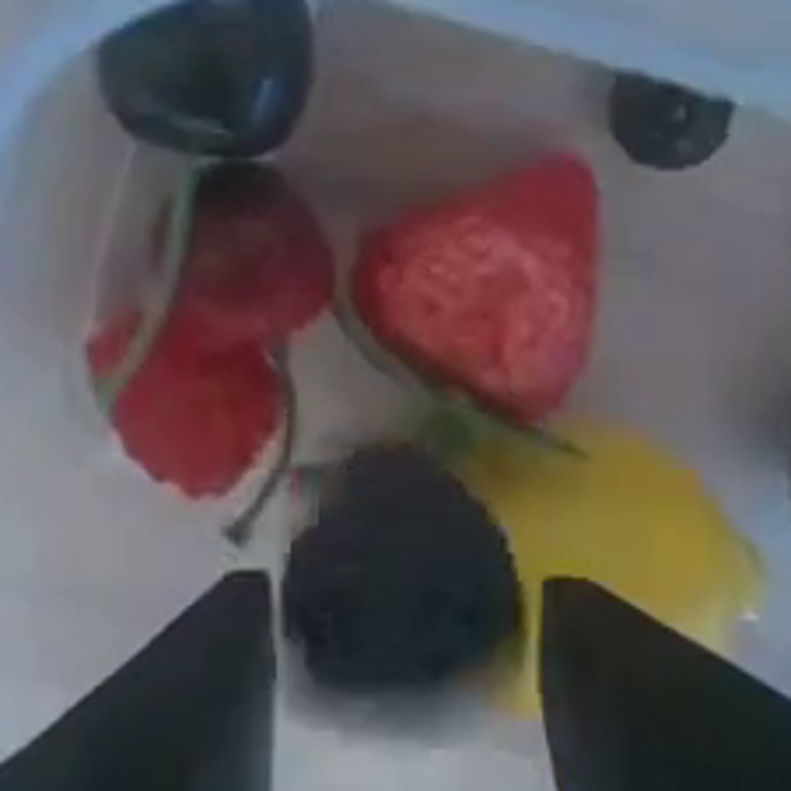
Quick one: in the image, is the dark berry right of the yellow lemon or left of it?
left
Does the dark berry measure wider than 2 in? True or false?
false
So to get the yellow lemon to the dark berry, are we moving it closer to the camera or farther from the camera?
closer
